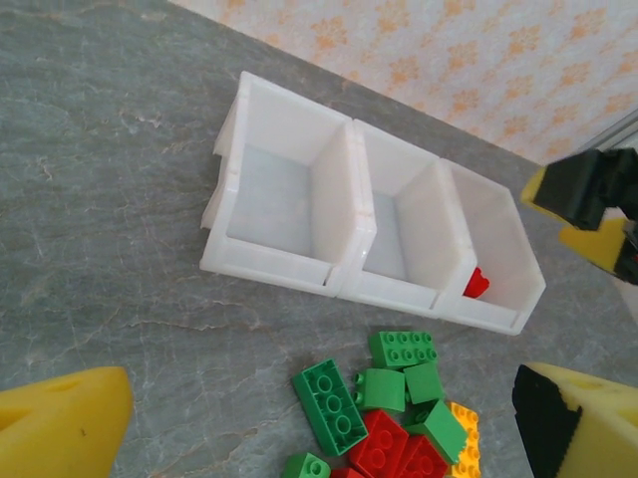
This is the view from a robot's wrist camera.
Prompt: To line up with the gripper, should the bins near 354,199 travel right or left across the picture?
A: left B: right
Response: A

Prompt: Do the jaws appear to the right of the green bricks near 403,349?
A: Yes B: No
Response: B

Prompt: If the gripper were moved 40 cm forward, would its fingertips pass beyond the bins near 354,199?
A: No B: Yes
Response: B

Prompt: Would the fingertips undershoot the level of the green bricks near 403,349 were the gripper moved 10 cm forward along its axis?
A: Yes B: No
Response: A

